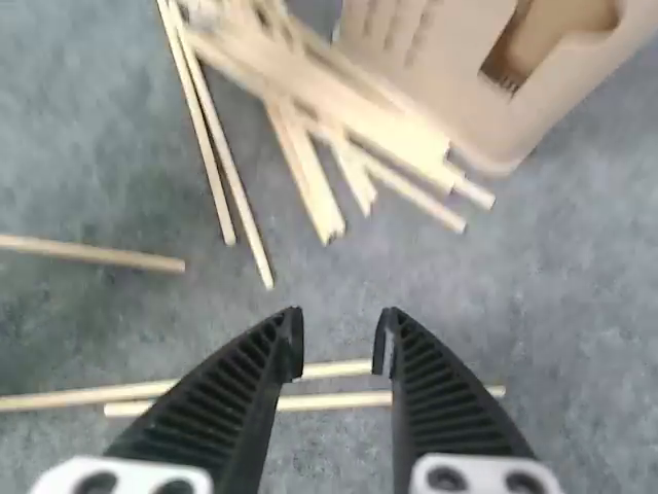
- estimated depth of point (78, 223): 24.6 centimeters.
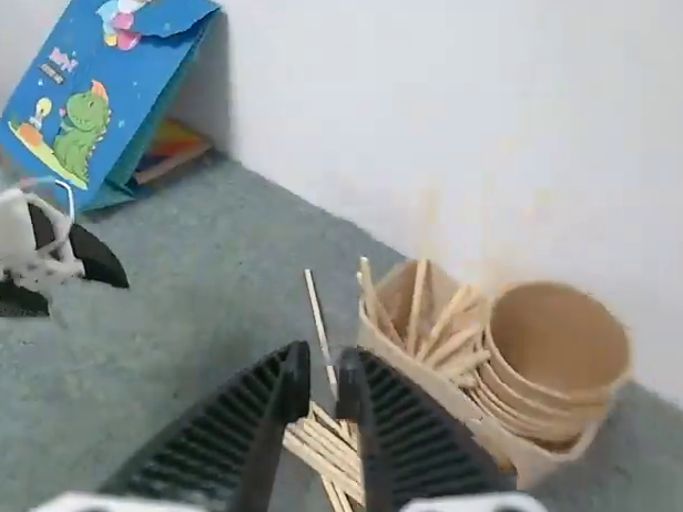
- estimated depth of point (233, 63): 57.6 centimeters.
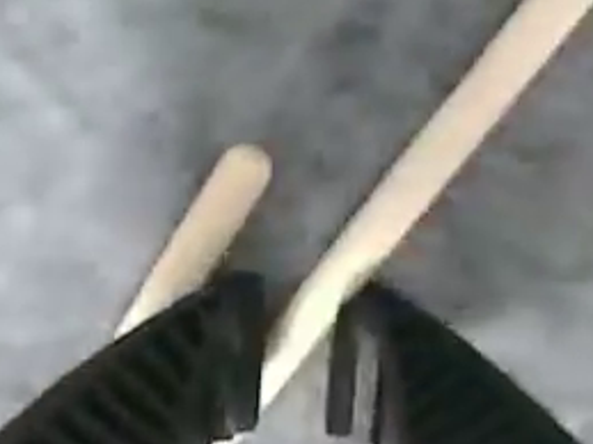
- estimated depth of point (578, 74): 10.8 centimeters.
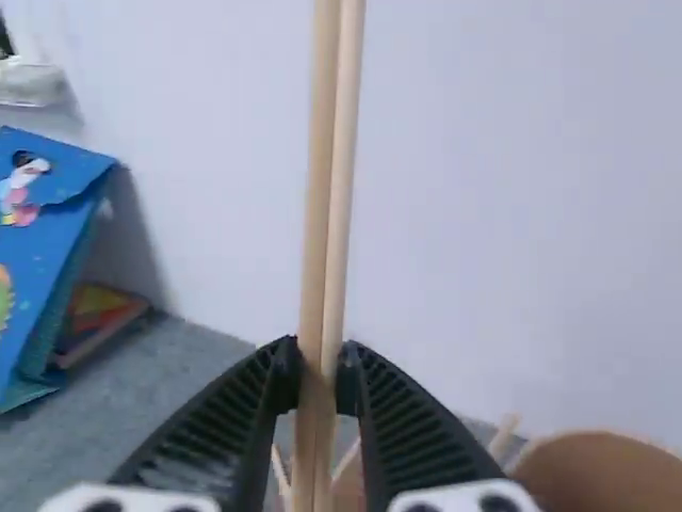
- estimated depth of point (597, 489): 18.6 centimeters.
